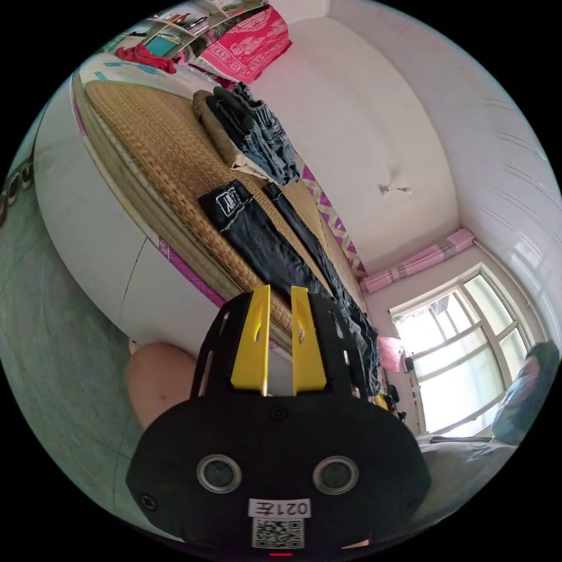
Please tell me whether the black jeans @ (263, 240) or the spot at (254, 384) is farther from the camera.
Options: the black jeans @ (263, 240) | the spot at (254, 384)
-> the black jeans @ (263, 240)
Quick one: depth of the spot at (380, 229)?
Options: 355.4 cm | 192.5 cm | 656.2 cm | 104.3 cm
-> 192.5 cm
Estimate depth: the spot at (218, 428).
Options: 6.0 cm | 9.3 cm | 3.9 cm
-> 3.9 cm
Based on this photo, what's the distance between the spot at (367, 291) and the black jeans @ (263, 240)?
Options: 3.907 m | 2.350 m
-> 2.350 m
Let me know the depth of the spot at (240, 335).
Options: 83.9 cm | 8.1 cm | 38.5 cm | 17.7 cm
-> 8.1 cm
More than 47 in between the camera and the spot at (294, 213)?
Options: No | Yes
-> No
